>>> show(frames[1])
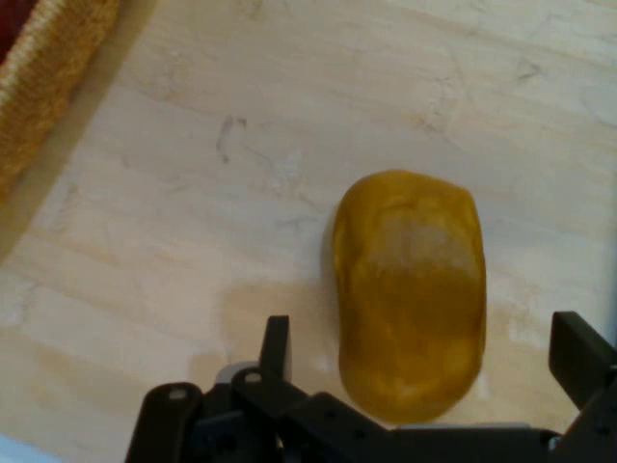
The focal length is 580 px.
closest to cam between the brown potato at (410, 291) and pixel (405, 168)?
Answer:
That would be the brown potato at (410, 291).
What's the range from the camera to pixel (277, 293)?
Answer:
265 mm, roughly.
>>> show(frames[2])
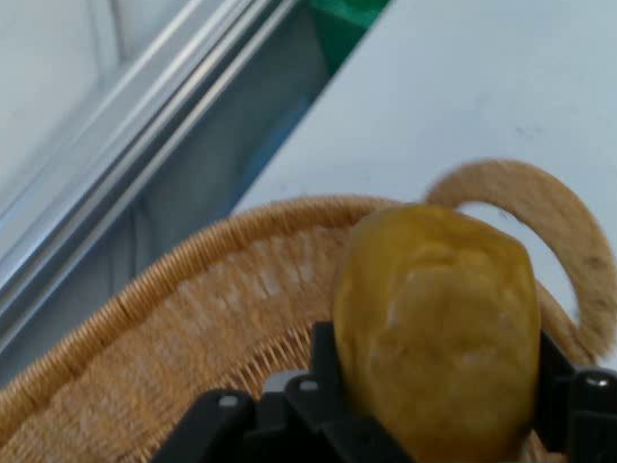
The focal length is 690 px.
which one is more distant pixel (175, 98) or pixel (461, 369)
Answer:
The more distant is pixel (175, 98).
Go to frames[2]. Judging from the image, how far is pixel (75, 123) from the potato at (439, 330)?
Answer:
The distance is about 469 mm.
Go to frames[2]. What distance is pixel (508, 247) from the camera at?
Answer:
157 mm from the camera.
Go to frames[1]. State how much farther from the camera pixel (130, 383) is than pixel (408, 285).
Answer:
Just about 60 mm.
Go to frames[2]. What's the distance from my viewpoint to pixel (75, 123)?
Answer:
548 mm.
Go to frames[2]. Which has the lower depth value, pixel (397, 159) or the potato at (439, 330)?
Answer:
It's the potato at (439, 330).
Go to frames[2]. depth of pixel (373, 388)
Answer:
Approximately 145 mm.
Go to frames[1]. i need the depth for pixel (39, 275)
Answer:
Somewhere near 281 mm.
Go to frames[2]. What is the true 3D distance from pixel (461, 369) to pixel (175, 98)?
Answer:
They're about 449 mm apart.
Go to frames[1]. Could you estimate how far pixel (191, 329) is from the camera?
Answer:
I'd estimate 267 mm.
